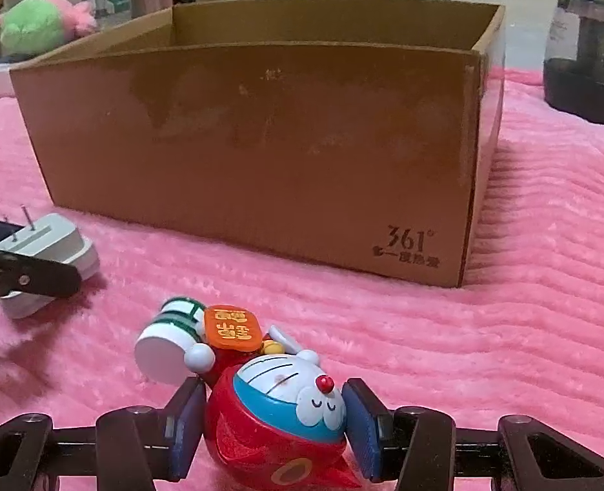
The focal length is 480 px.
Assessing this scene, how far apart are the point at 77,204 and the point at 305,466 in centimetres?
31.0

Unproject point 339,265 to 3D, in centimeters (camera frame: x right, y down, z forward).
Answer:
(2.1, 1.1, 27.3)

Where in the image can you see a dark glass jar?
(590, 60)

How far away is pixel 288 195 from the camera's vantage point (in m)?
0.259

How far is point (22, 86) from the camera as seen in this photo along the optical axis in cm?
30.7

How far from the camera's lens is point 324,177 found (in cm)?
24.2

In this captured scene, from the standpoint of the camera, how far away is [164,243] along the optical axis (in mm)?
305

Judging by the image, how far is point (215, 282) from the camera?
0.269 meters

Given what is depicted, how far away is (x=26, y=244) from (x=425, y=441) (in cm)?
23.8

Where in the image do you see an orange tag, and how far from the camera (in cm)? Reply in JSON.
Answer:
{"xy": [231, 327], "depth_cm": 14.5}

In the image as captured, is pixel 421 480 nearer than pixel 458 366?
Yes

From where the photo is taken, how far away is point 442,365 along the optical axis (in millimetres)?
205

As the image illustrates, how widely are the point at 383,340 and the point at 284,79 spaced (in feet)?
0.432

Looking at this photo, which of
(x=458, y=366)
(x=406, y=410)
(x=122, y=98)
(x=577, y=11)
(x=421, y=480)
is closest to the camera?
(x=421, y=480)

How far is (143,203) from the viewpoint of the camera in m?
0.315

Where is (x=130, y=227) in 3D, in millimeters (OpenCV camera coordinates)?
(-122, -14, 328)

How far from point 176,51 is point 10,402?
0.648ft

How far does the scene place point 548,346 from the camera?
0.675ft

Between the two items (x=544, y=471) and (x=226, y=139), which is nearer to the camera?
(x=544, y=471)
